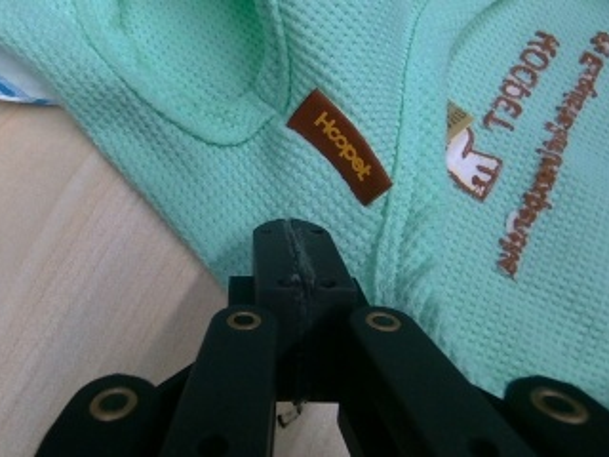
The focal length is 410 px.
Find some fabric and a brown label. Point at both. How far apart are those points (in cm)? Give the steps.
Fabric: pixel (229, 86), depth ≈ 10.9 cm
Brown label: pixel (339, 145), depth ≈ 9.8 cm
Gap across the image ≈ 3.2 cm
Depth gap = 10.9 - 9.8 = 1.1 cm
Total distance = √(gap across the image² + depth gap²) = √(3.2² + 1.1²) = 3.4 cm
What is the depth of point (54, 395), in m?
0.104
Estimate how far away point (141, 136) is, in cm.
11.7
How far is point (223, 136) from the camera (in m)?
0.100
